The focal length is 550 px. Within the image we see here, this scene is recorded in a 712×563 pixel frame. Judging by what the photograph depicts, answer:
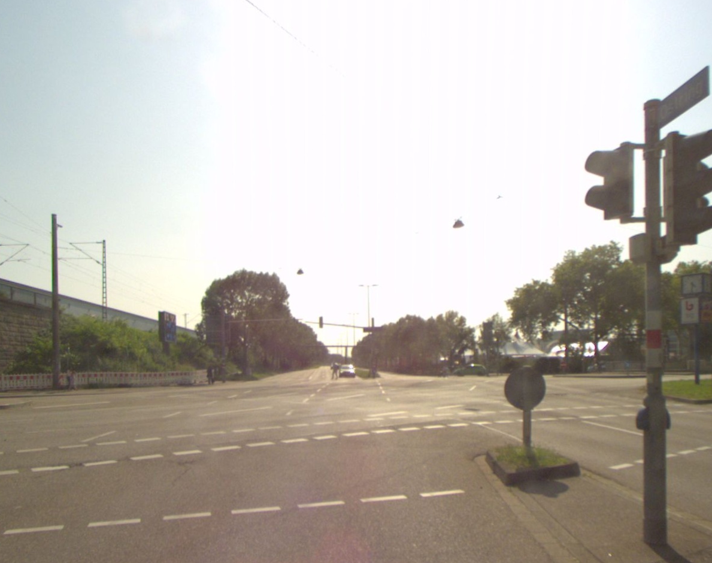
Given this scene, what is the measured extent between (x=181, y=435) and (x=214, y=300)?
173 feet

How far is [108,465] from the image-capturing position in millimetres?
8419

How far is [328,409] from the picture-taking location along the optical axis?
676 inches

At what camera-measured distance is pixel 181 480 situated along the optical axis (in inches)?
293

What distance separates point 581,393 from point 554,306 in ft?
178

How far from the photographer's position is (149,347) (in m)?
47.4

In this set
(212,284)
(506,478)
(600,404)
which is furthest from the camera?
(212,284)

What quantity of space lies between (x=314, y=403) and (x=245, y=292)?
4597cm

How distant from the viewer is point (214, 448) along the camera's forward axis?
33.0 feet

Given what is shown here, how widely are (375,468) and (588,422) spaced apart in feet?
27.0

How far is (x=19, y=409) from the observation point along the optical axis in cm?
1832

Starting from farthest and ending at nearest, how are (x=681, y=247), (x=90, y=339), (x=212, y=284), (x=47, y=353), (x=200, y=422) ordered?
(x=212, y=284)
(x=90, y=339)
(x=47, y=353)
(x=200, y=422)
(x=681, y=247)

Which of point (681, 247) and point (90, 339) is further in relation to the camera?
point (90, 339)

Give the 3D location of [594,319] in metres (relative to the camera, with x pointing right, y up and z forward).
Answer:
(34.03, -5.95, 80.48)

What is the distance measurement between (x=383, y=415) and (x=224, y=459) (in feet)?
23.2

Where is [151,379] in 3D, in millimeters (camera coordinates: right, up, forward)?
(-15387, -7341, 39265)

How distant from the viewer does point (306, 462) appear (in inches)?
335

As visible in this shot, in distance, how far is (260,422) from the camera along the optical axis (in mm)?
14104

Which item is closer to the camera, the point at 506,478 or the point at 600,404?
the point at 506,478

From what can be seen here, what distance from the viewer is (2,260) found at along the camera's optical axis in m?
54.1

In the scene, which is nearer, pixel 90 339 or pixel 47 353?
pixel 47 353

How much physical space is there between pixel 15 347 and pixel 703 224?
42.8 m

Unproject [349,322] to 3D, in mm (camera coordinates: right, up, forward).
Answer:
(-862, -4462, 55757)
